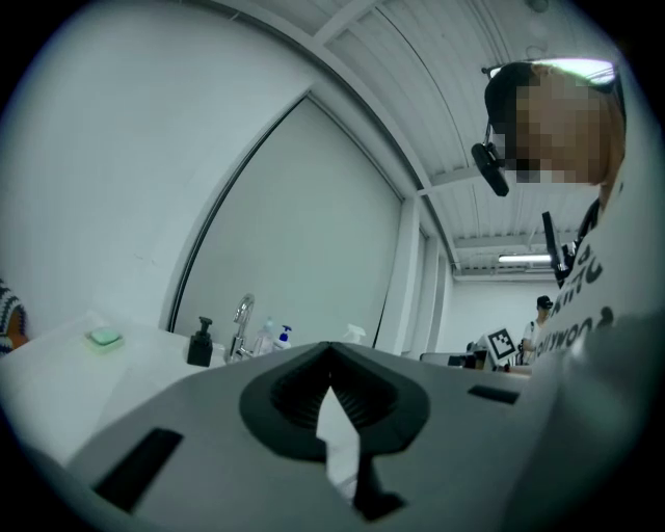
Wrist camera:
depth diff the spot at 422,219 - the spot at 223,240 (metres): 1.45
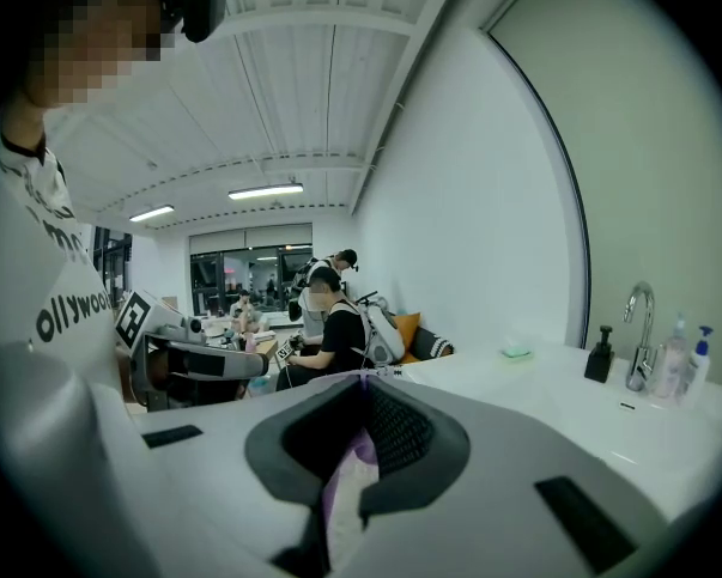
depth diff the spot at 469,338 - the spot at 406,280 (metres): -0.76
